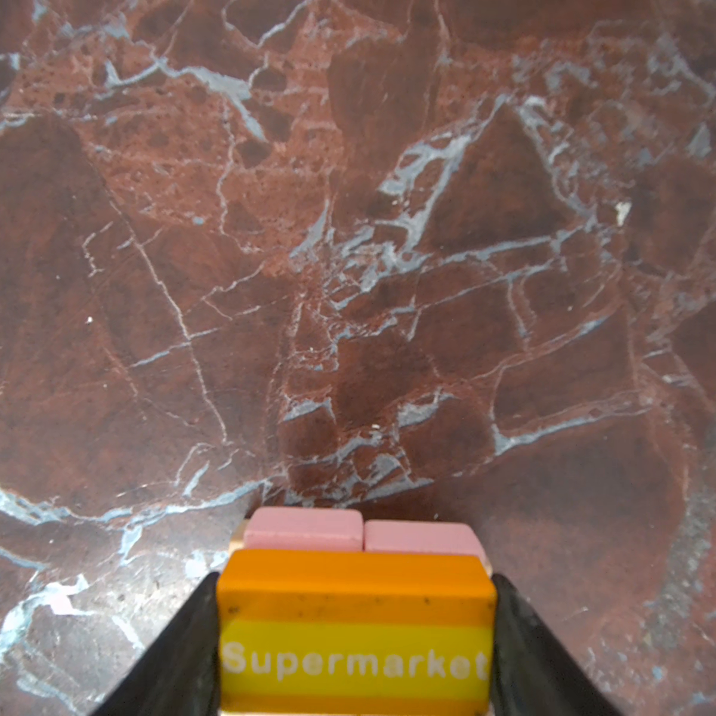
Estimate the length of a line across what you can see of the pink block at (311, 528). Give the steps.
True span ≈ 2.9 cm
Edges: (247, 526), (363, 531)
Span in pixels = √((363 - 247)² + (531 - 526)²) = 116 px
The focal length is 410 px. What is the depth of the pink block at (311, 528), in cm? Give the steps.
Depth = focal length · true span / span in pixels = 410 · 2.9 / 116 = 10.2 cm
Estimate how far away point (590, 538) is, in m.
0.13
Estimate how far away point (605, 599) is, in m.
0.13
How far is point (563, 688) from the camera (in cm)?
6.3
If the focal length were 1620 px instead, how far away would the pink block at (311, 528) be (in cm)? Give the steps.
Depth = focal length · true span / span in pixels = 1620 · 2.9 / 116 = 40.5 cm
